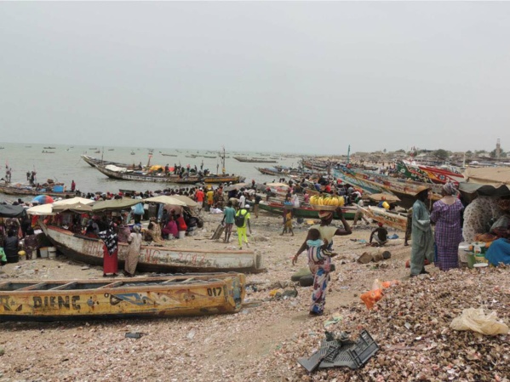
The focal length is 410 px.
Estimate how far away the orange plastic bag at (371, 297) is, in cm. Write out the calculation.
Edges: (363, 303), (381, 290)
Real size ~ 28.7 cm
Size in pixels = sqrt((381 - 363)**2 + (303 - 290)**2) = 22 px
Depth = focal length * real size / size in pixels = 410 * 28.7 / 22 = 534.9 cm
